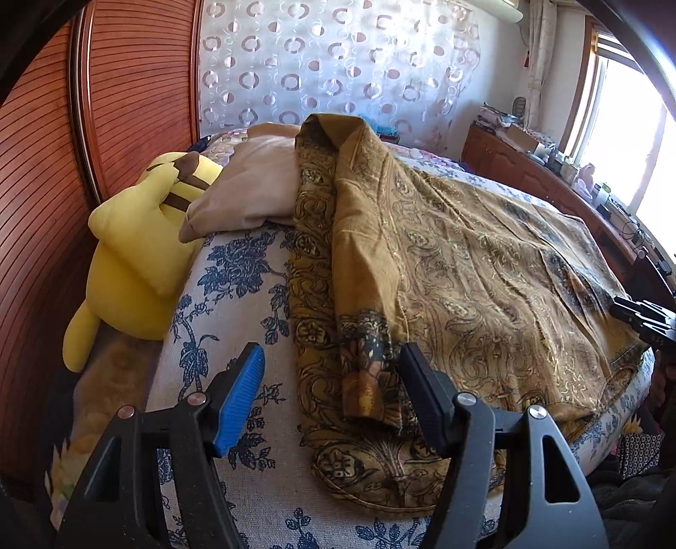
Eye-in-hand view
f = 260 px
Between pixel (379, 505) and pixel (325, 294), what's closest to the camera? Pixel (379, 505).
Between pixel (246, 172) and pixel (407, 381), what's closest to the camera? Pixel (407, 381).
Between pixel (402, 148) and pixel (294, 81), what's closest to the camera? Pixel (402, 148).
